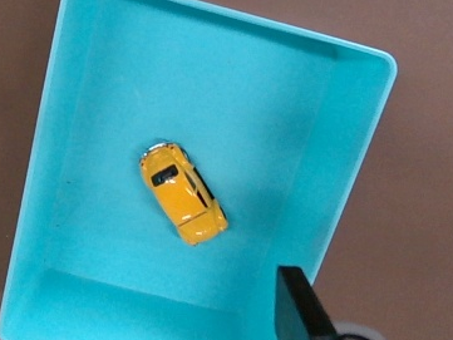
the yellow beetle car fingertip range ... 27.9 cm
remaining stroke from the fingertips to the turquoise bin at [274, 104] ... 29.1 cm
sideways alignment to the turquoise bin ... right 11.0 cm
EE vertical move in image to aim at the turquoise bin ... up
